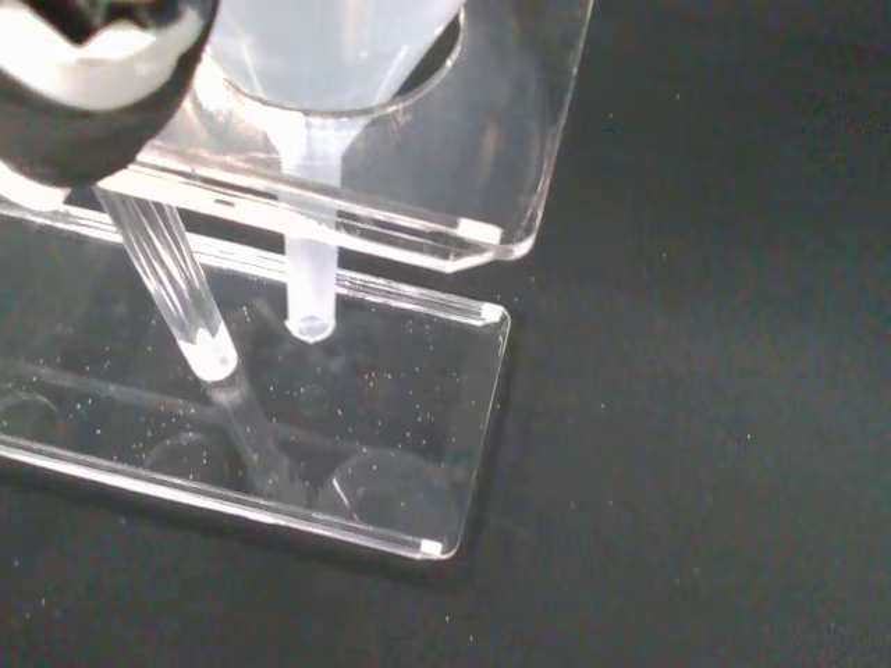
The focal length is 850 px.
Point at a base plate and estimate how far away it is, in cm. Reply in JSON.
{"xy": [348, 437], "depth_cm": 29.8}
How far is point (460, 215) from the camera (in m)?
0.129
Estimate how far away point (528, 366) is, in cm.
31.4
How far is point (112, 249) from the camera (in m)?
0.328
